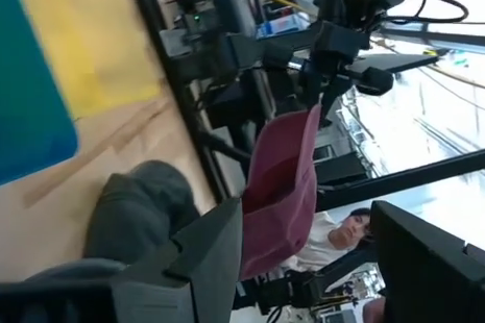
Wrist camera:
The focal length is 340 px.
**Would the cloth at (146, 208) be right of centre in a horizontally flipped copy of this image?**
Yes.

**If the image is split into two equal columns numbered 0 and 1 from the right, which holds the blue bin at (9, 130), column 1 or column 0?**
Column 1.

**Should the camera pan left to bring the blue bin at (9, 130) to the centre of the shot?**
Yes.

